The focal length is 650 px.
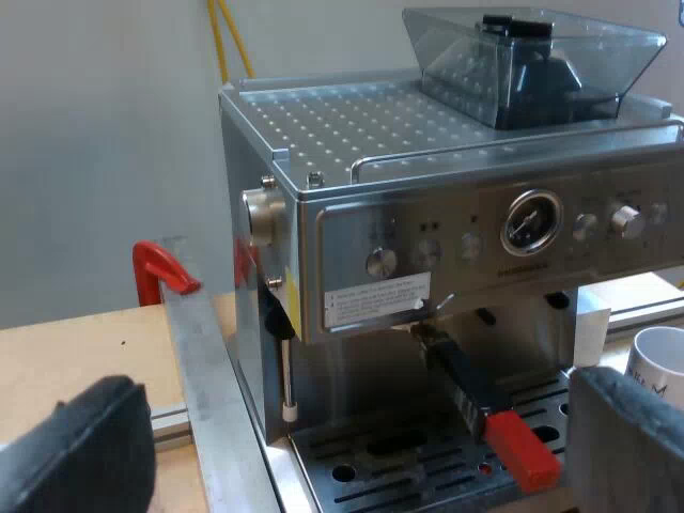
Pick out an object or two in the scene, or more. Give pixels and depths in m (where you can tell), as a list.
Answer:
- steel espresso machine [428,246]: 0.389 m
- white mug [661,363]
- aluminium rail [203,363]: 0.666 m
- red clamp [160,267]: 0.828 m
- drip tray [374,460]: 0.538 m
- smoked bean hopper [534,59]: 0.430 m

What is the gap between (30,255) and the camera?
3.254 ft

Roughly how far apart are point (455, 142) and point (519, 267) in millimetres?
92

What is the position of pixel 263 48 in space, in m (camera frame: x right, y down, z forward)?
(-0.146, -0.374, 1.086)

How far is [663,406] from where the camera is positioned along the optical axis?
3.81 inches

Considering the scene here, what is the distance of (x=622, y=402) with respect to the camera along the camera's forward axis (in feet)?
0.322

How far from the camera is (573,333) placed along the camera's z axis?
64.0 cm

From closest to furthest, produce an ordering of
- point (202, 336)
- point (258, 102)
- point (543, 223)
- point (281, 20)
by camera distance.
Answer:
1. point (543, 223)
2. point (258, 102)
3. point (202, 336)
4. point (281, 20)

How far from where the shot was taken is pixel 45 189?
3.167 feet

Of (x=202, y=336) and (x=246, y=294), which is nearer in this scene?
(x=246, y=294)

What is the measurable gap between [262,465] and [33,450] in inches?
18.61

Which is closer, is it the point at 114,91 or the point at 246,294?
the point at 246,294

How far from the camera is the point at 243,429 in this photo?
0.579m

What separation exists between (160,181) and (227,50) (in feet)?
0.767

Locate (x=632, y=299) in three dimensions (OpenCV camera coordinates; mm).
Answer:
(362, 35, 841)

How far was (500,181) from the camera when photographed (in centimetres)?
38.9

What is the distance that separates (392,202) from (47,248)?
0.795 m

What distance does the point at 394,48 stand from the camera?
1.176 metres
